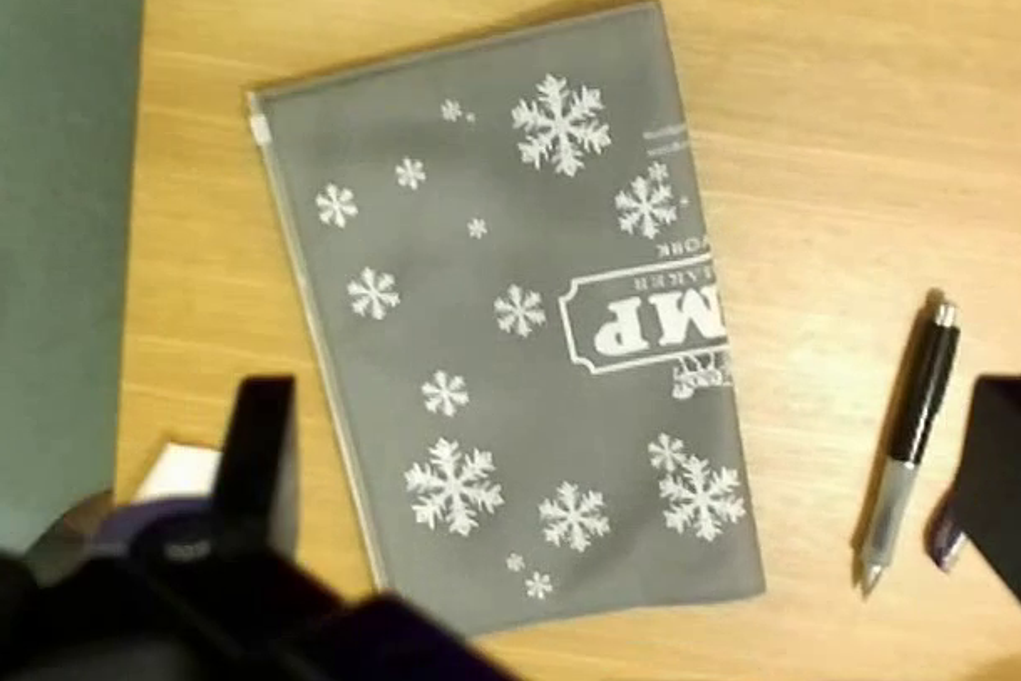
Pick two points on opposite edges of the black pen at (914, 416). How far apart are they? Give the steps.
Physical size ≈ 14.1 cm
Endpoints: (871, 593), (944, 299)
Size in pixels = sqrt((944 - 871)^2 + (593 - 299)^2) = 303 px
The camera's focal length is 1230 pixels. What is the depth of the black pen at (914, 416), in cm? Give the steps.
Distance from the camera = focal length * physical size / size in pixels = 1230 * 14.1 / 303 = 57.2 cm
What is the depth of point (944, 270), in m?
0.53
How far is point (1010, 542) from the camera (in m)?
0.15
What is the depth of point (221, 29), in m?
0.51
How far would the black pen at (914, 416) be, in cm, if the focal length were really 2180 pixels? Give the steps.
Distance from the camera = focal length * physical size / size in pixels = 2180 * 14.1 / 303 = 101.4 cm
